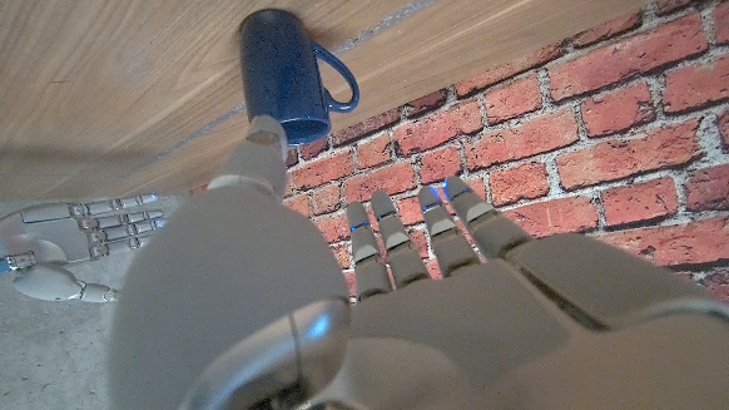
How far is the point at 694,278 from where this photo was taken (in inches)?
16.33

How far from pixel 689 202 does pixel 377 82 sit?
0.50 meters

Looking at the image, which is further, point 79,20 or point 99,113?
point 99,113

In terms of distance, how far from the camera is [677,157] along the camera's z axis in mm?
421

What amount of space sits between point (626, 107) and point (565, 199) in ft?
0.50

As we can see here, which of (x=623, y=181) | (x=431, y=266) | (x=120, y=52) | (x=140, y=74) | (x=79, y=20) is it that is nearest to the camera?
(x=79, y=20)

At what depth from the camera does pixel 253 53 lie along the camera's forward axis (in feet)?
0.91

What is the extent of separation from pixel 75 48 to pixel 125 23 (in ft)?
0.20

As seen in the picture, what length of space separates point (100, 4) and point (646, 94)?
2.203 feet

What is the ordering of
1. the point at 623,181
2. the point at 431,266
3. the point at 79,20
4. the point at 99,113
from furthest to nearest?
the point at 431,266, the point at 623,181, the point at 99,113, the point at 79,20

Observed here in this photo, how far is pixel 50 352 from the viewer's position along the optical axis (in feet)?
2.10

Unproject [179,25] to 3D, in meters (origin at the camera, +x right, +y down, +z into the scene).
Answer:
(-0.175, -0.155, 0.270)

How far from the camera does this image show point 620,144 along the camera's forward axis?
17.59 inches

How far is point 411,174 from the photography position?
60.4cm

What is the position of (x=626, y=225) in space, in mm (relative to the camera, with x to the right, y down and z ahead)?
(419, 30, 447)

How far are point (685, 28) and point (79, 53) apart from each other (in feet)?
2.48

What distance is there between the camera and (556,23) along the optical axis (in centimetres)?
42.0

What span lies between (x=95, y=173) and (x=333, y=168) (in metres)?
0.51

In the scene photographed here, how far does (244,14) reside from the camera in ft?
0.90

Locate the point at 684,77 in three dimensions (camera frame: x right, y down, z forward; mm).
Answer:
(464, -169, 415)

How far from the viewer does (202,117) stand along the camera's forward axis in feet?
1.51

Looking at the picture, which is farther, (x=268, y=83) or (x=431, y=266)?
(x=431, y=266)
